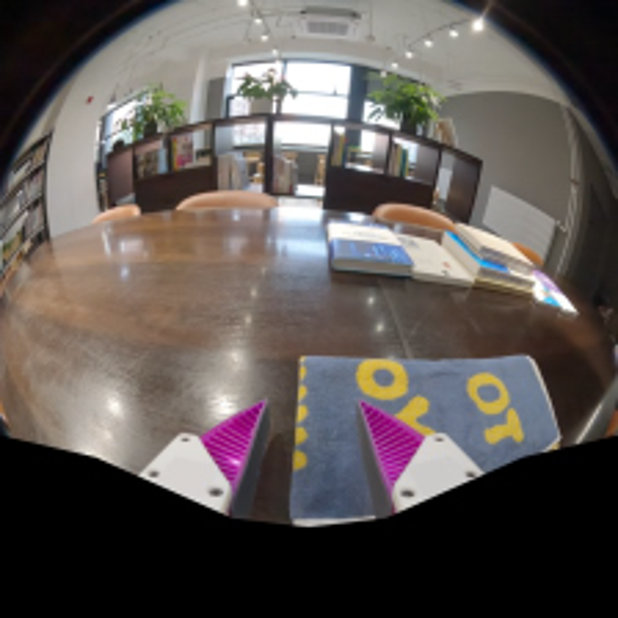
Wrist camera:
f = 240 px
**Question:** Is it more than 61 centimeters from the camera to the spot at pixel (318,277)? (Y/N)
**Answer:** N

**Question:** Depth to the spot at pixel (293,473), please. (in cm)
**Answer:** 14.7 centimeters

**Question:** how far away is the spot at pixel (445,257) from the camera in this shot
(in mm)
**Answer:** 496 millimeters

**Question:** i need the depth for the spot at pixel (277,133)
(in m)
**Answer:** 1.292 meters

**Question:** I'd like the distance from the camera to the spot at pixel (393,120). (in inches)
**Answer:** 50.2 inches

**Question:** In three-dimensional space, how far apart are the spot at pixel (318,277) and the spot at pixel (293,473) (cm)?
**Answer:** 31.3 centimeters

